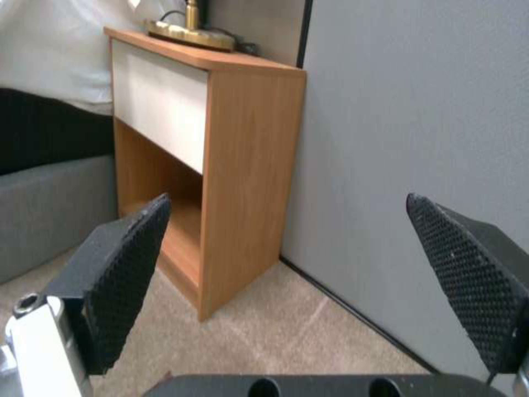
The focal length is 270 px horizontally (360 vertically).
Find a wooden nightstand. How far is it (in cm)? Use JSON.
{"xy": [248, 138], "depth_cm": 56.9}
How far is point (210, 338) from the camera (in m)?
0.608
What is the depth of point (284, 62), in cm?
69.9
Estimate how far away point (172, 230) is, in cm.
76.3
